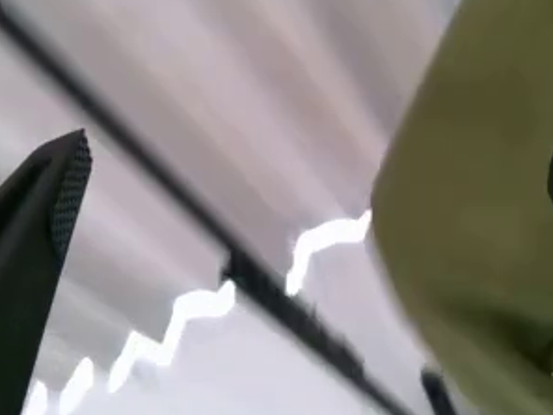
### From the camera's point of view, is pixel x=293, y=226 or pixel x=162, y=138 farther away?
The farther one is pixel x=293, y=226.

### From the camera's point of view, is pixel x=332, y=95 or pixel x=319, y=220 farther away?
The farther one is pixel x=319, y=220.

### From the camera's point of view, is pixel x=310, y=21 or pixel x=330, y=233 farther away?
The farther one is pixel x=330, y=233.

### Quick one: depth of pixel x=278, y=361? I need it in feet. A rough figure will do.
The camera is 5 ft from pixel x=278, y=361.

